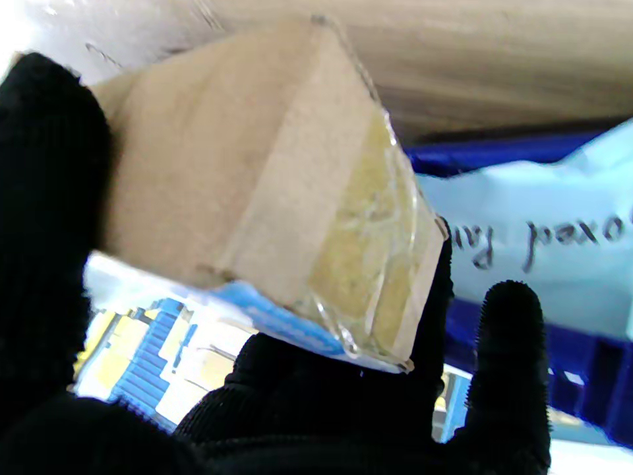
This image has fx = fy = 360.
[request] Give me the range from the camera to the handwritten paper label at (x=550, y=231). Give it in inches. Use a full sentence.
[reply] The handwritten paper label at (x=550, y=231) has a depth from the camera of 7.6 inches.
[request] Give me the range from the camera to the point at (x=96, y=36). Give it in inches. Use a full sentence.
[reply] The point at (x=96, y=36) has a depth from the camera of 11.5 inches.
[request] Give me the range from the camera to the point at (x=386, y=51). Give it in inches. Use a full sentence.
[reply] The point at (x=386, y=51) has a depth from the camera of 7.7 inches.
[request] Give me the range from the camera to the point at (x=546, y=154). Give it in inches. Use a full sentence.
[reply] The point at (x=546, y=154) has a depth from the camera of 7.7 inches.
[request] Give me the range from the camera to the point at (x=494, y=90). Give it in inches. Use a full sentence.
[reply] The point at (x=494, y=90) has a depth from the camera of 7.6 inches.
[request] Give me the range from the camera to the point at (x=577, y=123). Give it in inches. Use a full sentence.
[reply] The point at (x=577, y=123) has a depth from the camera of 7.6 inches.
